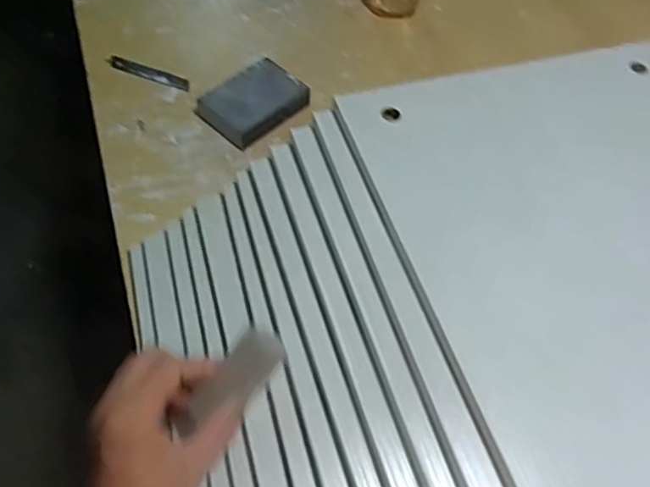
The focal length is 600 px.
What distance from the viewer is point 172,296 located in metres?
0.473

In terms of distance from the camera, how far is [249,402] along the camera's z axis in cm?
39.3

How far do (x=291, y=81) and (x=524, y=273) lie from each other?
0.336 meters

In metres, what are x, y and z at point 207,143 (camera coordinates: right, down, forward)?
(-0.119, -0.101, 0.599)

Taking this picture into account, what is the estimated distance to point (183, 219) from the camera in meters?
0.489

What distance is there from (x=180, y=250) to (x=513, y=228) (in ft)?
0.851

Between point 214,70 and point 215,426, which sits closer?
point 215,426

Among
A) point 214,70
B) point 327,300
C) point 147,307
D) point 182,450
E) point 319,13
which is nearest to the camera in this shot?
point 182,450

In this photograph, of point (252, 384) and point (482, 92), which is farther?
point (482, 92)

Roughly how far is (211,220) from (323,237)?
4.26 inches

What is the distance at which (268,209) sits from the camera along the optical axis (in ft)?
1.477

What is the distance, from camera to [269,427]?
387 mm

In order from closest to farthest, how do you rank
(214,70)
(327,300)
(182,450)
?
(182,450)
(327,300)
(214,70)

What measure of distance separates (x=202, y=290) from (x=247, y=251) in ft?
0.157

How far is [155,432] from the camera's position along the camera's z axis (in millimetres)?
349

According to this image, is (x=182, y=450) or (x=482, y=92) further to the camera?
(x=482, y=92)

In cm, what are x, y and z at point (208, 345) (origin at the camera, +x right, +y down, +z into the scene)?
(-8.5, 7.5, 43.5)

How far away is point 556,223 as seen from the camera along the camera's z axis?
41.7cm

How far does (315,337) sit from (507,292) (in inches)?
5.27

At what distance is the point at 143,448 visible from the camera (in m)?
0.345

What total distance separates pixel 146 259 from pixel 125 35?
0.311 m

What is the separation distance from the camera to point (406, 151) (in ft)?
1.379

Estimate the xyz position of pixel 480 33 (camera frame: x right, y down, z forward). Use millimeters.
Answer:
(184, -250, 706)
